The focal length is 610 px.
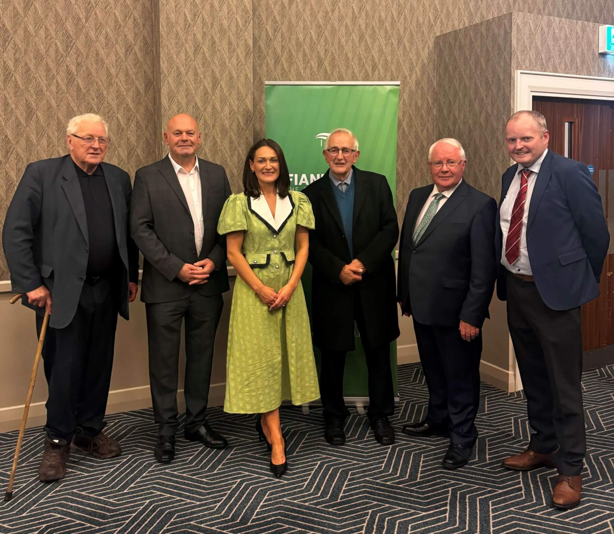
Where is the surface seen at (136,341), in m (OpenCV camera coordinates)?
(-1.15, 0.50, 4.10)

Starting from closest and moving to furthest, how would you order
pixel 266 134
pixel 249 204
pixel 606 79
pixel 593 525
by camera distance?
pixel 593 525
pixel 249 204
pixel 266 134
pixel 606 79

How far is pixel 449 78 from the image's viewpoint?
4.89 meters

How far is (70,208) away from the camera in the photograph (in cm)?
306

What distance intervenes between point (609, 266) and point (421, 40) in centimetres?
247

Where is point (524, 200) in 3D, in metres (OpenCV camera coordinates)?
(1.01, -0.31, 2.83)

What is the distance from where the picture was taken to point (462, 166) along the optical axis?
3.14 metres

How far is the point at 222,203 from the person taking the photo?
11.1 feet

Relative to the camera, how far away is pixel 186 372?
11.4 ft

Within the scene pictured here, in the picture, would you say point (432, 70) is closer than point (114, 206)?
No

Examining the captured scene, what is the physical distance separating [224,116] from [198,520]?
2545mm

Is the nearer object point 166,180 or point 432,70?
point 166,180

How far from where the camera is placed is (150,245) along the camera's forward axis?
319 cm

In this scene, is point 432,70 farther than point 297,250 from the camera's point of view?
Yes

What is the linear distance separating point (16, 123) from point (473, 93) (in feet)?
10.6

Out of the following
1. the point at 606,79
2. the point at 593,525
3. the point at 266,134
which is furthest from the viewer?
the point at 606,79

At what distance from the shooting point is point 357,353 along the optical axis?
412 centimetres

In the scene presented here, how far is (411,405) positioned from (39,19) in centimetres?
344

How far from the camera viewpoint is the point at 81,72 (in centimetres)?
389

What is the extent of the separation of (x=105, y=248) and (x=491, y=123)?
9.52ft

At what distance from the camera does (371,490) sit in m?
2.93

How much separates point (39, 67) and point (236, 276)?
1791mm

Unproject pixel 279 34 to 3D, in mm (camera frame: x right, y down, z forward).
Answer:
(-204, -1726, 4520)
